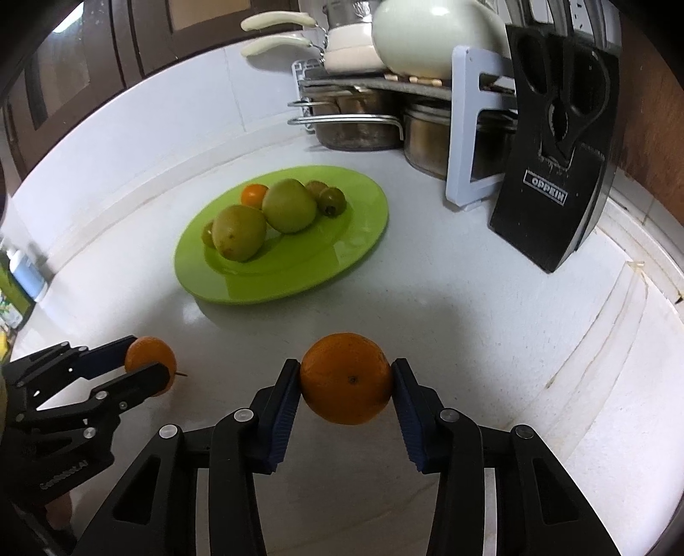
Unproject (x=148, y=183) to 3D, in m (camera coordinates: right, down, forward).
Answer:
(-0.393, -0.220, 0.381)

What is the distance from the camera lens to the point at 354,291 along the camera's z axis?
19.4cm

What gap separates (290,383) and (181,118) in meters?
0.53

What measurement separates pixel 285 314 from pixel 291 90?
1.599ft

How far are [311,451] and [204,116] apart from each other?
21.76 inches

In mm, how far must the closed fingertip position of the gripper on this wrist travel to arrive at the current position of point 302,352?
47

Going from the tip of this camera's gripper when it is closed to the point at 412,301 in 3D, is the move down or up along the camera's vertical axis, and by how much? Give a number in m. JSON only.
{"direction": "up", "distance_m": 0.031}

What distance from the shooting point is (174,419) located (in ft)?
0.45

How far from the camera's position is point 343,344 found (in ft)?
0.36

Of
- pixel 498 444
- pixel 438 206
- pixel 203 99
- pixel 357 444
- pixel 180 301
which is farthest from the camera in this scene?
pixel 203 99

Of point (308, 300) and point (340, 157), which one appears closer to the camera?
point (308, 300)

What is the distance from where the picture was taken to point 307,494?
0.11 meters

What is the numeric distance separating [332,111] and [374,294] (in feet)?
1.00

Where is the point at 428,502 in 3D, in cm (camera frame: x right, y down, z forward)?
(4.3, 10.7, 9.9)

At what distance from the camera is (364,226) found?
21.8cm

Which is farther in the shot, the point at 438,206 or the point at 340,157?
the point at 340,157

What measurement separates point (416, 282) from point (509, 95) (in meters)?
0.21

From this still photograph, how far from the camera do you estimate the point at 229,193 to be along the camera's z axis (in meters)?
0.29

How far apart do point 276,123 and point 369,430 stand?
0.55 meters

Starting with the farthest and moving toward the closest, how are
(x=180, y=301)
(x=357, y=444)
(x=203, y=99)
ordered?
1. (x=203, y=99)
2. (x=180, y=301)
3. (x=357, y=444)

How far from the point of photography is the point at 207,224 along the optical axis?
231 mm

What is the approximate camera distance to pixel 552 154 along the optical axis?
13.4 cm

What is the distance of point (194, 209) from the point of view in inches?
12.92

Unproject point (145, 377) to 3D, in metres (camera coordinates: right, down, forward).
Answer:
(-0.112, 0.047, 0.110)

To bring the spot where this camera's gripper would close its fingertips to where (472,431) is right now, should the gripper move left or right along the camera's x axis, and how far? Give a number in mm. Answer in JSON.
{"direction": "right", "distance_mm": 37}

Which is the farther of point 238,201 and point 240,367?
point 238,201

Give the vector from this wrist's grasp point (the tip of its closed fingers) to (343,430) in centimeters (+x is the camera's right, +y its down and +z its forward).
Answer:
(-0.2, 3.9, 0.3)
